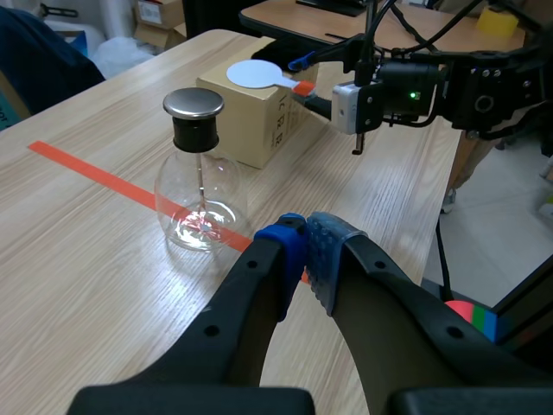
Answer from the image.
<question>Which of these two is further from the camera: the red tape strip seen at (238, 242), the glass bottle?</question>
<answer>the red tape strip</answer>
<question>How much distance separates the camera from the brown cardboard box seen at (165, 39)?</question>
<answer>211.5 cm</answer>
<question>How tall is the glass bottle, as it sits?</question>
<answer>15.6 cm</answer>
